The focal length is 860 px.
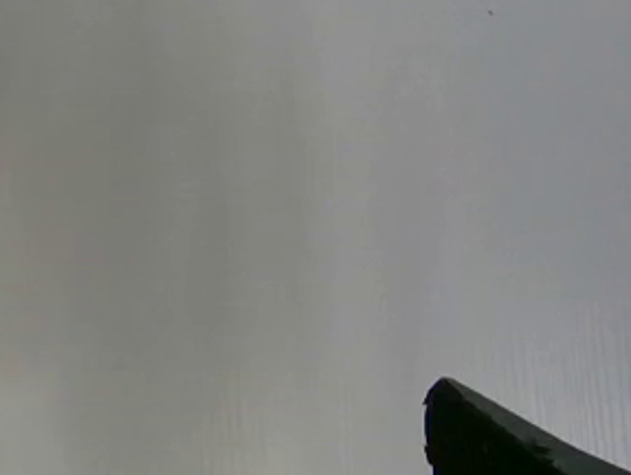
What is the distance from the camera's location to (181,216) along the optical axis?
0.502m

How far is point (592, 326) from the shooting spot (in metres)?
0.471

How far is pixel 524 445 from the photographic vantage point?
0.115 metres

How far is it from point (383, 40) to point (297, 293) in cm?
15.1

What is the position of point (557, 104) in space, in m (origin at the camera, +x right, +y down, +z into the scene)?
(0.127, -0.071, 0.489)

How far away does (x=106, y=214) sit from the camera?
50.7 centimetres

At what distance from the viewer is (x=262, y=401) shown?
1.581 feet

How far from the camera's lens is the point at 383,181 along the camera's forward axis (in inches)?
19.40

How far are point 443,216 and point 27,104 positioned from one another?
26.0 cm

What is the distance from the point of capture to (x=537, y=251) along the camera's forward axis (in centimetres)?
47.9

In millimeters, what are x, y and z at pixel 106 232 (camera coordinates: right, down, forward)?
(-125, -3, 505)

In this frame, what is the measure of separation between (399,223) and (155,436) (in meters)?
0.183

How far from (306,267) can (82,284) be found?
0.134m

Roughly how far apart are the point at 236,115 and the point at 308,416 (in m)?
0.178

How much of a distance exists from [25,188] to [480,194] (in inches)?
10.54

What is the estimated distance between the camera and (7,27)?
20.88 inches

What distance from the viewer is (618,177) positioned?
48.1cm

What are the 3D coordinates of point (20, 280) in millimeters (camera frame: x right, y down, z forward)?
(-179, 26, 506)
